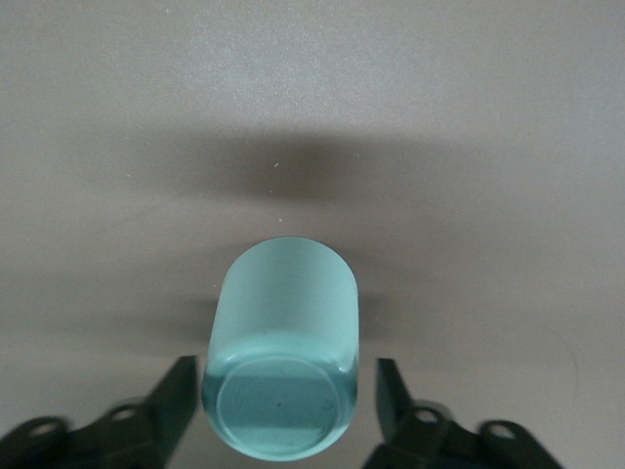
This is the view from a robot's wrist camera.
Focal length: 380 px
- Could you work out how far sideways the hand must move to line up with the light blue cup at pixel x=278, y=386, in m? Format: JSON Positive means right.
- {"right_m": -0.002}
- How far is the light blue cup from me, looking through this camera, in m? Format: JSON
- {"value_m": 0.131}
